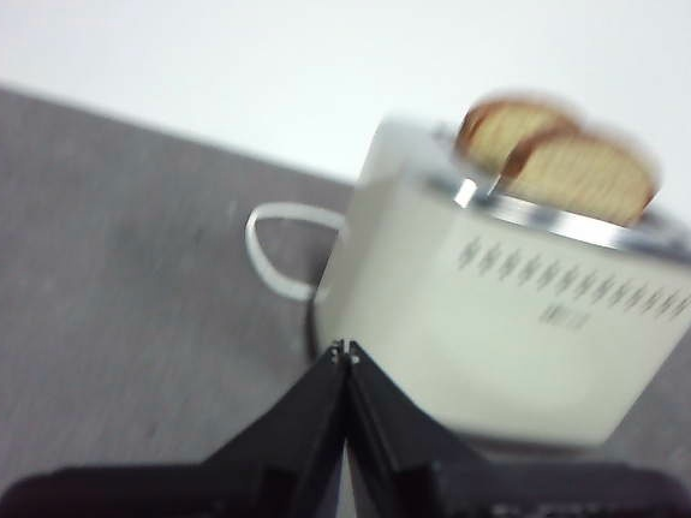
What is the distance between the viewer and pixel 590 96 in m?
0.821

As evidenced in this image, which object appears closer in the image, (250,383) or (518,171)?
(518,171)

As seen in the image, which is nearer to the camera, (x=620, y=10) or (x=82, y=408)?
(x=82, y=408)

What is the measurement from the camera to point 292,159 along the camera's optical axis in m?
0.802

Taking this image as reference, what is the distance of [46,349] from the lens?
1.144ft

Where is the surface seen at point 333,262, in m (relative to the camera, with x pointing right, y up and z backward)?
(-0.009, -0.003, -0.428)

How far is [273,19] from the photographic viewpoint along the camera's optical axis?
0.707m

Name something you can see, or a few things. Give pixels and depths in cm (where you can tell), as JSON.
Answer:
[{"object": "bread", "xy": [576, 177], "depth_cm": 33.0}, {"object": "white cord", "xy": [258, 259]}, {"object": "toaster", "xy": [516, 334], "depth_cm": 34.4}]

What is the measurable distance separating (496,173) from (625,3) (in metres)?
0.562

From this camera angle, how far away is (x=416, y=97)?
2.581ft

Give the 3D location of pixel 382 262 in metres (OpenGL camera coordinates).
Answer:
(0.023, -0.002, -0.339)

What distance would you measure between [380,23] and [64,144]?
42.5 centimetres

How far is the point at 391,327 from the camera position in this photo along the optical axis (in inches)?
13.49

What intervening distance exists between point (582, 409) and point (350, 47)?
0.552 metres

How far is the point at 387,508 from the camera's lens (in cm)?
7.9

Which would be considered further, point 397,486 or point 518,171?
point 518,171

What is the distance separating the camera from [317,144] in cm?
79.8

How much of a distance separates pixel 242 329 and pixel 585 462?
0.938 ft
